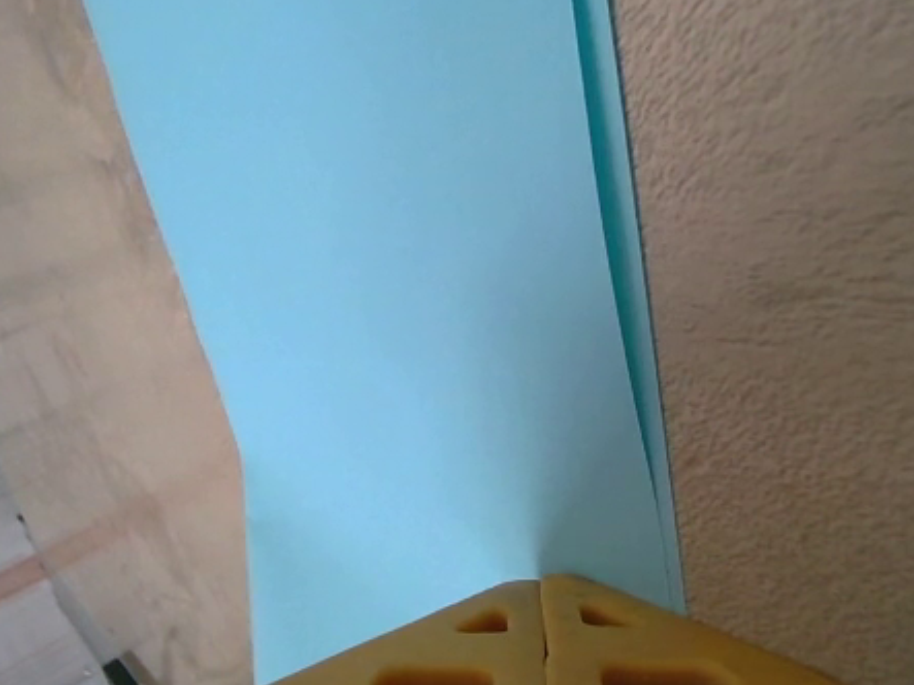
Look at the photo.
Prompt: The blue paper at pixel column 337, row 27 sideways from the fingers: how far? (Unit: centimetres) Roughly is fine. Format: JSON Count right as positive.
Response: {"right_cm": -2}

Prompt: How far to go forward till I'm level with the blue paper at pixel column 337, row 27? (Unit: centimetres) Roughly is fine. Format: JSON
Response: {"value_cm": 1}

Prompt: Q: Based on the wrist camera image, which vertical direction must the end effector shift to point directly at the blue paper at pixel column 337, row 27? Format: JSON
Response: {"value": "up"}

